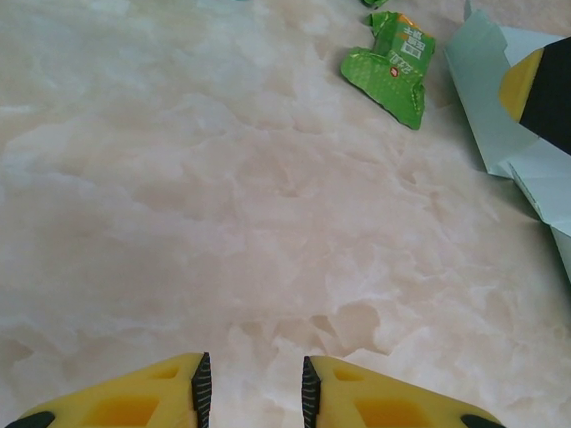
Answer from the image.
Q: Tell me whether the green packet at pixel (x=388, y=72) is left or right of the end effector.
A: right
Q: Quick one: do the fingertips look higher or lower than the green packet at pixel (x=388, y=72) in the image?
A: lower
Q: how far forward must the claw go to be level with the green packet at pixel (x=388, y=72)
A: 211 millimetres
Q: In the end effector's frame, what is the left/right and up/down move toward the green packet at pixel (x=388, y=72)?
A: 87 millimetres to the right; 52 millimetres up
